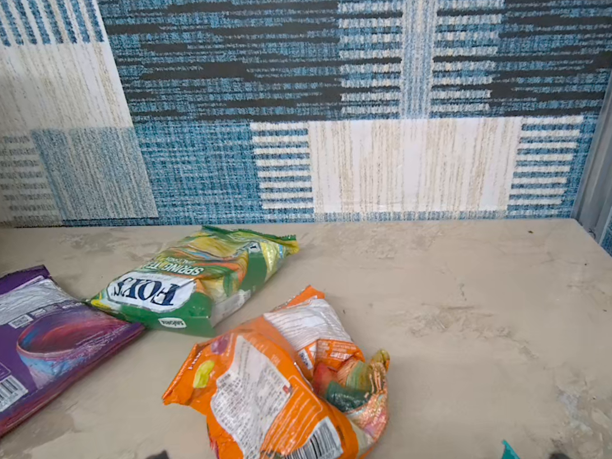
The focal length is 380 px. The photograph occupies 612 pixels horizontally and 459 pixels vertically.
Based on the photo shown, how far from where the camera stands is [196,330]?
296 millimetres

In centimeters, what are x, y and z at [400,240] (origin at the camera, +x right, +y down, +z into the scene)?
(10.9, 1.2, 41.8)

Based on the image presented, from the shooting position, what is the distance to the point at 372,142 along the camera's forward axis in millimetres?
467

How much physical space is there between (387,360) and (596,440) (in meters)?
0.136

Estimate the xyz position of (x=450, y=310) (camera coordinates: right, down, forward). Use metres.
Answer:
(0.127, 0.066, 0.311)

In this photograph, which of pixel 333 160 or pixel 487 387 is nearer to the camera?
pixel 487 387

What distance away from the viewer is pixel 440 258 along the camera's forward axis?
37.9 cm

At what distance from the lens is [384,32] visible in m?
0.418

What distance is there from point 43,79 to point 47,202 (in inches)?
5.87

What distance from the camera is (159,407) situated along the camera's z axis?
0.864ft

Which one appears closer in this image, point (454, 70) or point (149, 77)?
point (454, 70)

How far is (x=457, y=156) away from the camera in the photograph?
457 mm

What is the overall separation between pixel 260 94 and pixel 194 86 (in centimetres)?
7.5

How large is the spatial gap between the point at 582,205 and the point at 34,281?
601 mm

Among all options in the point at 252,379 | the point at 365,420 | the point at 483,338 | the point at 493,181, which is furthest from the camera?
the point at 493,181

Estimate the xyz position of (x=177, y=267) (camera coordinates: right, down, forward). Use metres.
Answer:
(-0.106, 0.031, 0.337)

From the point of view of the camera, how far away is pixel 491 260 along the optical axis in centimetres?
36.7

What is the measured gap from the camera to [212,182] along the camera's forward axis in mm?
518

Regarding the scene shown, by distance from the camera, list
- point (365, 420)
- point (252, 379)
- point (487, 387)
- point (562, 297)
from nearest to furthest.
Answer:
point (365, 420) → point (252, 379) → point (487, 387) → point (562, 297)

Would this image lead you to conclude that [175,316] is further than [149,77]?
No

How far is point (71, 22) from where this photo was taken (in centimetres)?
46.2

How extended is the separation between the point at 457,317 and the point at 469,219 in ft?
0.723

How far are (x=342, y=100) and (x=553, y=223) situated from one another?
0.285m
